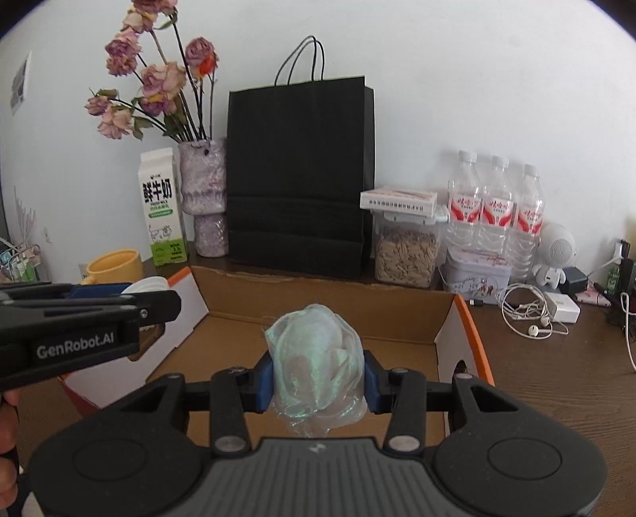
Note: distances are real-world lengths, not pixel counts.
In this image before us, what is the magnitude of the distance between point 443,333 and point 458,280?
0.476 ft

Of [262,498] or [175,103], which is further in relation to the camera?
[175,103]

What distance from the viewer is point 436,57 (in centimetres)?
37.7

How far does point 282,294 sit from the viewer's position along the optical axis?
0.341m

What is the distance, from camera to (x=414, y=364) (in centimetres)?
29.9

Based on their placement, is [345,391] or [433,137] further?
[433,137]

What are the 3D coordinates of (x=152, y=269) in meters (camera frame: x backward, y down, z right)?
(-0.529, -0.035, -0.334)

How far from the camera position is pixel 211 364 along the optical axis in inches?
11.86

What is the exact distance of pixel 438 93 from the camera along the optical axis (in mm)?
410

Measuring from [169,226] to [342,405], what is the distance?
535 mm

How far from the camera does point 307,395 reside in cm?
11.3

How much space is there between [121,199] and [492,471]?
3.298 ft

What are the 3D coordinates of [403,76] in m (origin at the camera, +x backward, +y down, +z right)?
(-0.416, -0.376, 0.151)

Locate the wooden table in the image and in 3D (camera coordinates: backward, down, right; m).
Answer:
(557, 378), at (-0.253, 0.108, 0.282)

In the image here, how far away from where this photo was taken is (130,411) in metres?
0.065

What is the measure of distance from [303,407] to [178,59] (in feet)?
2.589

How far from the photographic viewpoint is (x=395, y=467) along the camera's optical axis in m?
0.048

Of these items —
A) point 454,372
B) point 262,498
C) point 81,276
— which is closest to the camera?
point 262,498

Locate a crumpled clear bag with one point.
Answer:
(318, 366)
